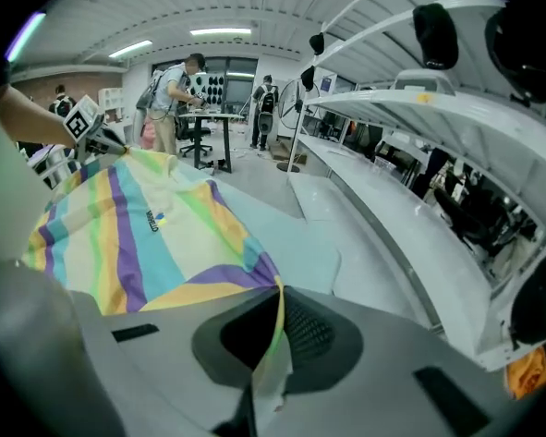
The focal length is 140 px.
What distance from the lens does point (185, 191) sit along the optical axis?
21.3 centimetres

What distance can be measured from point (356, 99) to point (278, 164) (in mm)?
1920

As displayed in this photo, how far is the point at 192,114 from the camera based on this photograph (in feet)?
3.922

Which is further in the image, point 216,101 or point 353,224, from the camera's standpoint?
point 216,101

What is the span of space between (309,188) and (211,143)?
2.819 m

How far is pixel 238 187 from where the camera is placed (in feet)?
5.270

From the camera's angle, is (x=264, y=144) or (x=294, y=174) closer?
(x=294, y=174)

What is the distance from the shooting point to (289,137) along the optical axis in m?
3.928

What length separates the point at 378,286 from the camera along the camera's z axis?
0.632 m

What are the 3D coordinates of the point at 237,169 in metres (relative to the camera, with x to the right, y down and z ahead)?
(-0.527, -0.729, 2.003)

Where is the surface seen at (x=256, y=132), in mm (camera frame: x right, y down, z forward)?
(-430, -2127, 3150)

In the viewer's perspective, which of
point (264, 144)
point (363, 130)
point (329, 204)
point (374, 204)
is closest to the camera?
point (374, 204)

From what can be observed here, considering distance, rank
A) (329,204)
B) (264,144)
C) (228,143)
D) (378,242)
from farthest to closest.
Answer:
(264,144)
(228,143)
(329,204)
(378,242)

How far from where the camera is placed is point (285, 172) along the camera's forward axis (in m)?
2.179

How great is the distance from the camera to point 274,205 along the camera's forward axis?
141.5cm

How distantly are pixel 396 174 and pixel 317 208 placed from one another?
2.365m

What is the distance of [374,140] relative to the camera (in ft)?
6.035

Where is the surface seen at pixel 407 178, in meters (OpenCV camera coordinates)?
(2.514, -0.757, 1.917)

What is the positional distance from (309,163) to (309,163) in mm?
53

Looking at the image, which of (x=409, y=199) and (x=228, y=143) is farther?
(x=228, y=143)

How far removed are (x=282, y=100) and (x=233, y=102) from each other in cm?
155.3

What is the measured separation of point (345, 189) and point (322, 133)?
3573mm

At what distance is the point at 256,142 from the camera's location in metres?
3.283
